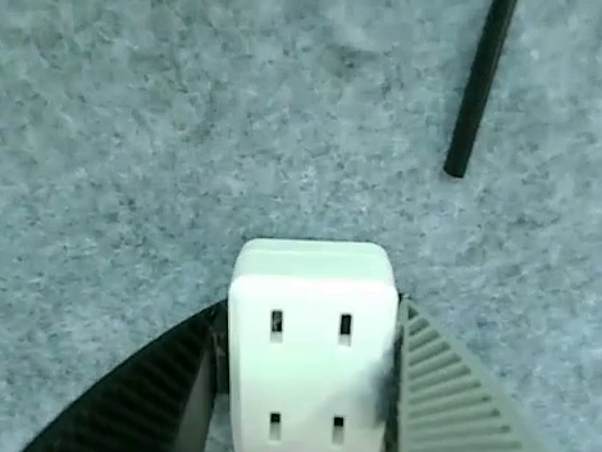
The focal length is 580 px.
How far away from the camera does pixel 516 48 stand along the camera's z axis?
0.333 ft

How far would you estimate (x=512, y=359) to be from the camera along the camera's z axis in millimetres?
125

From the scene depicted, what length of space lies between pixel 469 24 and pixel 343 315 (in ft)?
0.176

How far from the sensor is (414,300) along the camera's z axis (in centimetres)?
12.0

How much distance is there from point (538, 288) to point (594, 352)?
0.066ft

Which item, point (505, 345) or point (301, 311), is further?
point (505, 345)

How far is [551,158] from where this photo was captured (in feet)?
0.356

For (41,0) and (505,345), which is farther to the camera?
(505,345)

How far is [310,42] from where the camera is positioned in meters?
0.101

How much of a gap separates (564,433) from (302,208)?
0.079 m

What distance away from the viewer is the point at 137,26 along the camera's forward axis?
0.327ft

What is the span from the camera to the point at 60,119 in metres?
0.106

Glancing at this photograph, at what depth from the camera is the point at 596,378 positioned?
0.414ft

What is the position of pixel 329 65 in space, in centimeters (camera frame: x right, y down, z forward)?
(0.5, -2.8, 10.3)

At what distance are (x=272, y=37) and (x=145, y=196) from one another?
3.8 centimetres

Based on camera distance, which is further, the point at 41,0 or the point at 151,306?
the point at 151,306

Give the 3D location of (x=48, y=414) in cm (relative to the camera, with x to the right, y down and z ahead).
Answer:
(-5.9, 4.4, 13.0)
